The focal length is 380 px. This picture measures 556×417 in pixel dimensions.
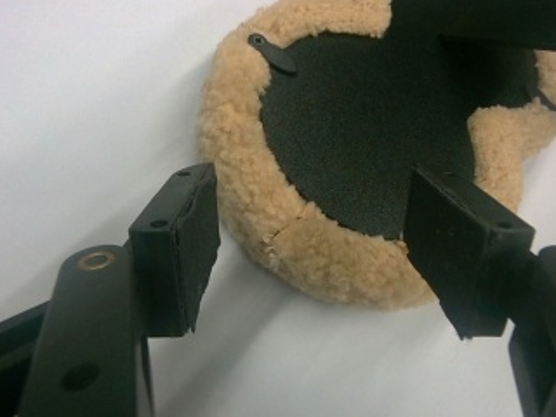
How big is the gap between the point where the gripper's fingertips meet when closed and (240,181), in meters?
0.02

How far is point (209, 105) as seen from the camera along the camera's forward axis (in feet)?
0.41

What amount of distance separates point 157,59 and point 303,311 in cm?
11.7

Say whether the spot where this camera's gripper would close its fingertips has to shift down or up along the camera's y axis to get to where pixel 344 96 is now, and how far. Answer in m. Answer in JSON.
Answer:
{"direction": "up", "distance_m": 0.038}

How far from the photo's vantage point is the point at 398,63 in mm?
158

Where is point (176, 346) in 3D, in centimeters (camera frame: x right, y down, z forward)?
(-3.2, 4.3, 11.9)

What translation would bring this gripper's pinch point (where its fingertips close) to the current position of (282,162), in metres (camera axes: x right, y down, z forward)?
(-0.006, -0.011, 0.016)

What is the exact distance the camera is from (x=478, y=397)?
14.2 centimetres

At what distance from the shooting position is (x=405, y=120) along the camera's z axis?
14.7 cm

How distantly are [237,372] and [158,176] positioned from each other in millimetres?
73

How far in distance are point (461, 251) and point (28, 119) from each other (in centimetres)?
14.2

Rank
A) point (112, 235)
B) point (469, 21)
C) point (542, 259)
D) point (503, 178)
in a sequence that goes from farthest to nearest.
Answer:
point (469, 21)
point (503, 178)
point (112, 235)
point (542, 259)

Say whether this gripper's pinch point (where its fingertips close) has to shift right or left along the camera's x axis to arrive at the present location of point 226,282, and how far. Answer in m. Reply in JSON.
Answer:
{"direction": "left", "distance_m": 0.025}

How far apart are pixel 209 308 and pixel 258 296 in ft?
0.06

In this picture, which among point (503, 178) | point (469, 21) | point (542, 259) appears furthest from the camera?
point (469, 21)

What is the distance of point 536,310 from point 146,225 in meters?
0.07

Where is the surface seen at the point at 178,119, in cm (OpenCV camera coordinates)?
(-3.9, -3.5, 14.9)

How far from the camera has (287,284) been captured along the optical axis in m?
0.14

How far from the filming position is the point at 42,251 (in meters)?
0.12

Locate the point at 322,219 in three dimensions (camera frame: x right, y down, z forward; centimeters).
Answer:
(1.4, 0.4, 12.1)

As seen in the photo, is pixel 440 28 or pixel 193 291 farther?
pixel 440 28

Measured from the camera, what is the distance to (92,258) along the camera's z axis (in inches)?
2.93

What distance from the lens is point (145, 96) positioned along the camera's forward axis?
14.9 cm

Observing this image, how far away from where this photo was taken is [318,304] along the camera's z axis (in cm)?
13.7

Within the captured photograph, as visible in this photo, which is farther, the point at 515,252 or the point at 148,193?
the point at 148,193

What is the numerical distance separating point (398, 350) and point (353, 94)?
0.10 meters

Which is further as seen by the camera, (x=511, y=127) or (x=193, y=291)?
(x=511, y=127)
